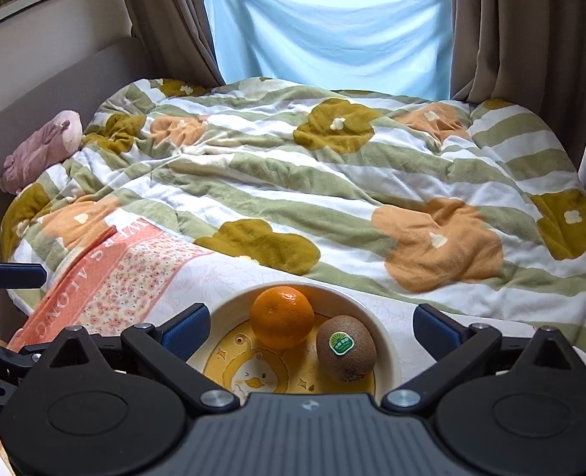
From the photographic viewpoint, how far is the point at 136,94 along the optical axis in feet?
3.877

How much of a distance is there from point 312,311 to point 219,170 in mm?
660

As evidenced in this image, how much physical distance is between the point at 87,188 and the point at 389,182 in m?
0.934

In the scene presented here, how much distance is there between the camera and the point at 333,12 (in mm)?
1116

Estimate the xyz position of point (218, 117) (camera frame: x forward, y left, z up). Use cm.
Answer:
(107.2, 27.2, 43.4)

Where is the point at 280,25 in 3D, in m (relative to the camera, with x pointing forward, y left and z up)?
(1.241, 0.072, 0.988)

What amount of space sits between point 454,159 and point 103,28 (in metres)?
1.700

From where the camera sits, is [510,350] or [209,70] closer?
[510,350]

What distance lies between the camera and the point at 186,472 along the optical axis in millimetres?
38

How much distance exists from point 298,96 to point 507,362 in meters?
1.099

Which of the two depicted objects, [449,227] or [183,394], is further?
[449,227]

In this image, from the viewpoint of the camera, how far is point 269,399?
0.059 meters

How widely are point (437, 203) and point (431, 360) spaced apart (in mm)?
470

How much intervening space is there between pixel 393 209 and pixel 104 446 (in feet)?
2.196

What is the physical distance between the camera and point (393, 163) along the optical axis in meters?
0.717

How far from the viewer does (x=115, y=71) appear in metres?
1.213

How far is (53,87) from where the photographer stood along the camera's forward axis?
959 millimetres

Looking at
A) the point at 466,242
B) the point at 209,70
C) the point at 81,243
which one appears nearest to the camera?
the point at 466,242

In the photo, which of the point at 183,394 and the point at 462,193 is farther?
the point at 462,193

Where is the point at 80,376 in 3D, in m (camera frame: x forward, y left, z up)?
(0.057, 0.050, -0.032)

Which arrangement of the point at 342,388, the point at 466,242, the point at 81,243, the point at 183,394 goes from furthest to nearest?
the point at 81,243 > the point at 466,242 > the point at 342,388 > the point at 183,394

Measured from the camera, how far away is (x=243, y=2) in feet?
3.957

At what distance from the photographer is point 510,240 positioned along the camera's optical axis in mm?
535
